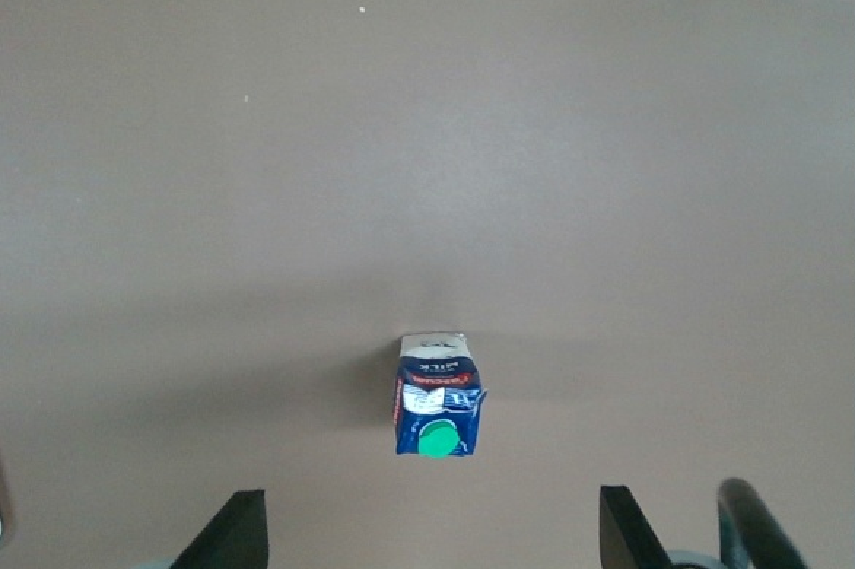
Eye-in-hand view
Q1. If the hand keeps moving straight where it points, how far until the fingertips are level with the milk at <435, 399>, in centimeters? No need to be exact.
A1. Roughly 30 cm ahead of the tips.

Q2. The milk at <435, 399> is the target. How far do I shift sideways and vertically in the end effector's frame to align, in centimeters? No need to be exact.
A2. It's 2 cm to the left and 6 cm down in the gripper's frame.

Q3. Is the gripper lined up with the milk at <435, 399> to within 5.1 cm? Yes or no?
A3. No.

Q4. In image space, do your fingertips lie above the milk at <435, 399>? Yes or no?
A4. No.

